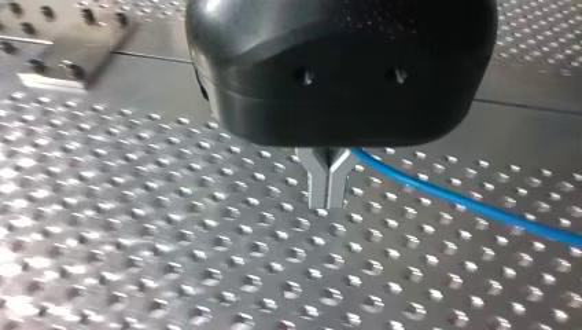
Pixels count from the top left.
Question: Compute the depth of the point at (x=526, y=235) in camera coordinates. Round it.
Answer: 23cm

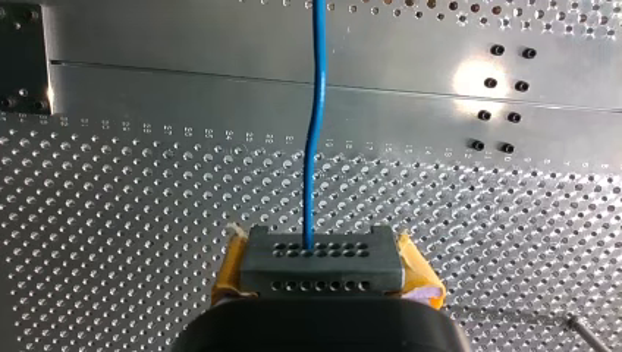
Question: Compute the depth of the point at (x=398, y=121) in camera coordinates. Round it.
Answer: 43cm

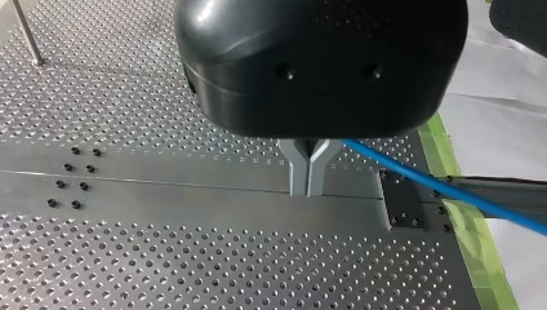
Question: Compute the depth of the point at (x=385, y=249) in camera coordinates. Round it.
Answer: 52cm

